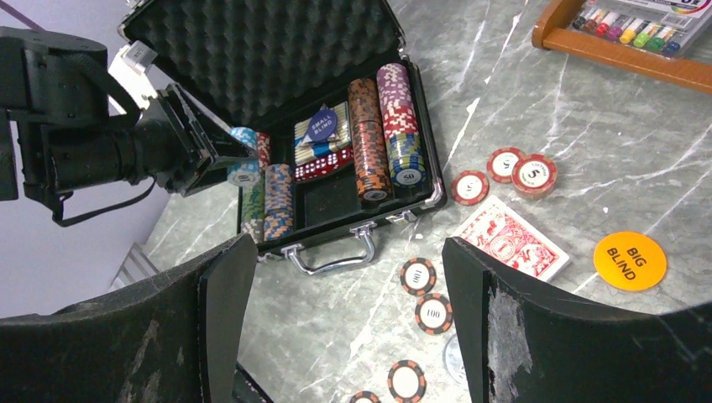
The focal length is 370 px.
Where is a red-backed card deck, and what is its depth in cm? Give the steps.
Location: (495, 228)
Endpoints: (472, 214), (551, 277)
Span in pixels = sqrt((551 - 472)**2 + (277 - 214)**2) = 101 px
Physical span ~ 9.1 cm
Depth = focal length * physical span / span in pixels = 370 * 9.1 / 101 = 33.3 cm
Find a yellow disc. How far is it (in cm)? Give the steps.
Location: (629, 256)
Endpoints: (630, 232), (630, 290)
Span in pixels = 290 - 232 = 58 px
Physical span ~ 4.8 cm
Depth = focal length * physical span / span in pixels = 370 * 4.8 / 58 = 30.6 cm
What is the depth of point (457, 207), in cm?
39.4
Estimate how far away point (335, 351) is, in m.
0.41
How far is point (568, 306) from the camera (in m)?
0.07
